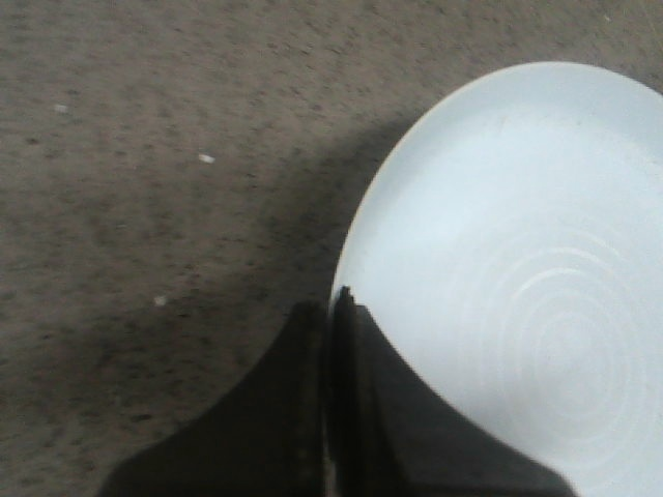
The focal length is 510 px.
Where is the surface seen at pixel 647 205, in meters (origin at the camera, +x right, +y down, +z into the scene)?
(0.121, -0.008, 0.196)

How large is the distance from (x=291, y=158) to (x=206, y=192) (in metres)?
0.039

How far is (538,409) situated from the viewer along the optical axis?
16.8 centimetres

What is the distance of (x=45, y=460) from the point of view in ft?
0.542

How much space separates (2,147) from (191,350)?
0.102 meters

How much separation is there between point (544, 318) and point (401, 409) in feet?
0.383

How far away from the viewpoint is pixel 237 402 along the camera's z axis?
0.077 m

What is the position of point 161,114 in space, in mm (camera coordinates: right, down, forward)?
(-70, -45, 209)

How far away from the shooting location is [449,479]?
58 mm

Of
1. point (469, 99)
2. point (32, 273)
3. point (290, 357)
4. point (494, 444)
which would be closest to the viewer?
point (494, 444)

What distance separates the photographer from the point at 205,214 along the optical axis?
202mm

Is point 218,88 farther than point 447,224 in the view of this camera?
Yes

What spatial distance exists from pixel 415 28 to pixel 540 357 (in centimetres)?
17.0

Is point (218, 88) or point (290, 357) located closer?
point (290, 357)

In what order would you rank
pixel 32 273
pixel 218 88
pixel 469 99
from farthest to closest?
pixel 218 88, pixel 32 273, pixel 469 99

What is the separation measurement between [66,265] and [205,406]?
0.232 ft

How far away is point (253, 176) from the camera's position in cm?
21.2

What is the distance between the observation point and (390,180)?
0.151 meters

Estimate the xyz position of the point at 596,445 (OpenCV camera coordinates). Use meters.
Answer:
(0.090, 0.075, 0.174)

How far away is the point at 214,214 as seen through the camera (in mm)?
203

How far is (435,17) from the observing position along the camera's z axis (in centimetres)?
26.4

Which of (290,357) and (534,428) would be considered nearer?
(290,357)

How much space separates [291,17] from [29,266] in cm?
15.5
